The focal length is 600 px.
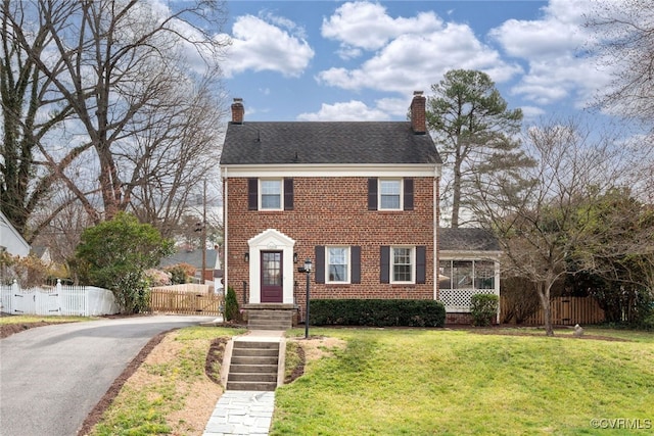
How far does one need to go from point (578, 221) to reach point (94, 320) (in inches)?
710

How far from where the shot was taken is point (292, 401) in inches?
477

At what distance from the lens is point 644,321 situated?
80.6 feet

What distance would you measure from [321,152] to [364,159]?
5.71 ft

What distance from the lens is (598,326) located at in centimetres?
2552

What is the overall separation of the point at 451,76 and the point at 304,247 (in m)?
21.4

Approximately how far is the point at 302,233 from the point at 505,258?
767 cm

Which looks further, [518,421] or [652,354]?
[652,354]

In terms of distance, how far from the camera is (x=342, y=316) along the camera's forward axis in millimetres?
21547

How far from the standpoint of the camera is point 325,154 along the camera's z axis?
915 inches

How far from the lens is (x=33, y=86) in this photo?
3312 cm

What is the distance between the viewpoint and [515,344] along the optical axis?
15.8 m

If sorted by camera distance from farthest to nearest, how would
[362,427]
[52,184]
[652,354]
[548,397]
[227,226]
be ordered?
[52,184] → [227,226] → [652,354] → [548,397] → [362,427]

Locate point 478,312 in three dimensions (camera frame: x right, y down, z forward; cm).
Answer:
(616, 386, 2438)

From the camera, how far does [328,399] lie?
12.4 m

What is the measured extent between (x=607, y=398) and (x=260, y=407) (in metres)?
7.38

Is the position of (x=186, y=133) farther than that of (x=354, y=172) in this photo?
Yes

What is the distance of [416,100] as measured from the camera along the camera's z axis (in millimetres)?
25172

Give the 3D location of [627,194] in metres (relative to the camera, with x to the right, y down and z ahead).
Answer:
(8.97, -0.70, 17.89)

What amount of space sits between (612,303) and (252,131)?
17411 mm

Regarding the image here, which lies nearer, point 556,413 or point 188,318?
point 556,413

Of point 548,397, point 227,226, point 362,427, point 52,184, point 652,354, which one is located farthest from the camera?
point 52,184

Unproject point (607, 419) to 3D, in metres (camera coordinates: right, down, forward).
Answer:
(5.46, 3.92, 11.70)
